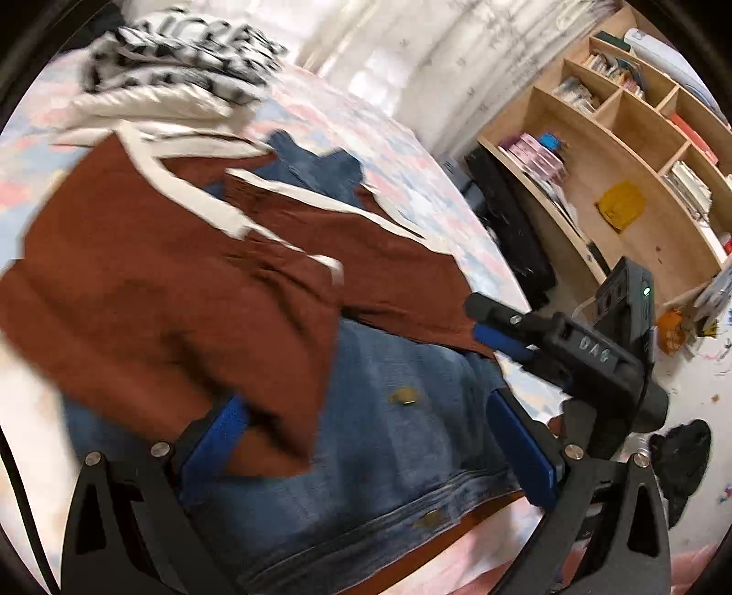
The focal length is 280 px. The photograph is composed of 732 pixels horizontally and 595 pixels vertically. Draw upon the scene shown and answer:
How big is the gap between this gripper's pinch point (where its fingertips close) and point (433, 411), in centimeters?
9.9

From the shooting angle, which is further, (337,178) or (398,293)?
(337,178)

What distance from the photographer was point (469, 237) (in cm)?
69.5

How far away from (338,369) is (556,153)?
1.47 meters

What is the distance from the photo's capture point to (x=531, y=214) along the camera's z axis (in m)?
1.09

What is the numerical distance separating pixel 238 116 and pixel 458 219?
24.18 inches

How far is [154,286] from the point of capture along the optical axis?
0.14 metres

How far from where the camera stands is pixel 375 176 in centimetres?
55.9

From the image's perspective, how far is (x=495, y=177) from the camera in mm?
1089

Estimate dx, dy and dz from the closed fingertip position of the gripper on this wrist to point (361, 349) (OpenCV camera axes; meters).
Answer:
(-0.002, -0.006, 0.072)

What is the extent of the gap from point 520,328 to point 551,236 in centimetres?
119.5

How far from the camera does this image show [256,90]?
259 millimetres

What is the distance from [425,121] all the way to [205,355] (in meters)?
1.45

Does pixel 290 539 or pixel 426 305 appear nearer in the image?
pixel 290 539

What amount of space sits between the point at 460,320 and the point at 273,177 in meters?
0.33

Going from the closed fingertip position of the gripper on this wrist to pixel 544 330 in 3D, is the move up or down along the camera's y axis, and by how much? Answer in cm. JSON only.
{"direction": "up", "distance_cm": 2.2}

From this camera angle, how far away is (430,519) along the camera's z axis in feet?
0.51

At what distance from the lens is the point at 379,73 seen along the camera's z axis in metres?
1.01

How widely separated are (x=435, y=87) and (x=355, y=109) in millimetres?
539

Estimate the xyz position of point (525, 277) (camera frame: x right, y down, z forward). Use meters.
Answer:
(0.654, -0.136, 1.005)

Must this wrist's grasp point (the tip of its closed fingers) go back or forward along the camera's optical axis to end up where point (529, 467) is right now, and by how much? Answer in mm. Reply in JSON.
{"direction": "back", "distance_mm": 64}

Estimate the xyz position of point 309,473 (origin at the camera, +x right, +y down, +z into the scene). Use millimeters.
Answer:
(-33, 96, 144)

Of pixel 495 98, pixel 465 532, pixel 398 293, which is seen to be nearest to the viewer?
pixel 465 532

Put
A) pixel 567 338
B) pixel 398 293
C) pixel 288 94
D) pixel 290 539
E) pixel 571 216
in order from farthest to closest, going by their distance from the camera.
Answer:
1. pixel 571 216
2. pixel 288 94
3. pixel 398 293
4. pixel 567 338
5. pixel 290 539

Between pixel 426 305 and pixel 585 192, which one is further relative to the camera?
pixel 585 192

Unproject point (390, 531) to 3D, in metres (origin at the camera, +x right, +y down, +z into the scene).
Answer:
(0.016, 0.139, 0.137)

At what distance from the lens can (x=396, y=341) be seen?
24.9cm
